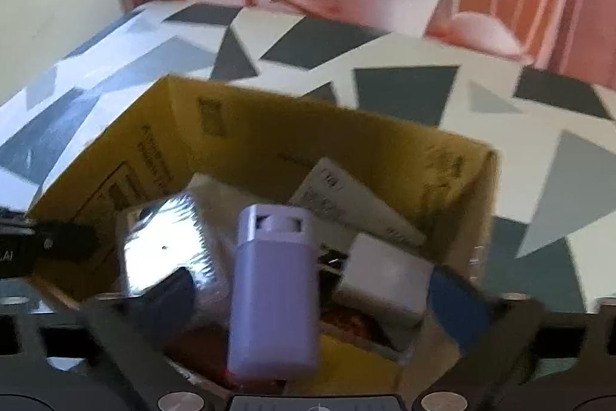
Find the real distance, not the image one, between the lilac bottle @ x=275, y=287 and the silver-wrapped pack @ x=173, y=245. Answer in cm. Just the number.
6.4
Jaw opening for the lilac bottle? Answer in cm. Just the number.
4.2
